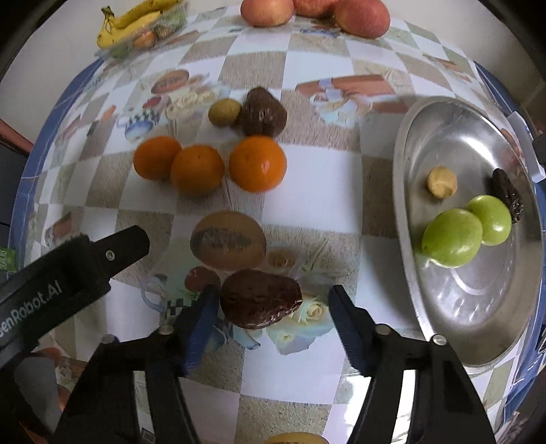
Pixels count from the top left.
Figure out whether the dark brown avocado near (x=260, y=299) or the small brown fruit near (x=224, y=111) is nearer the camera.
It's the dark brown avocado.
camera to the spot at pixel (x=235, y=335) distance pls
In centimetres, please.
Looks like 12.3 centimetres.
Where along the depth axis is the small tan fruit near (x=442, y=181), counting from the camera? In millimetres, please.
Roughly 109 millimetres.
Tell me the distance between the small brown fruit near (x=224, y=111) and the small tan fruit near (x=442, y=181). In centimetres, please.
Close to 16.6 centimetres.
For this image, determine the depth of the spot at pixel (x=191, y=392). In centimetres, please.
Approximately 11.7 centimetres.
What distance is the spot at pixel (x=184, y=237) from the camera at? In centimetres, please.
13.8 centimetres or so.
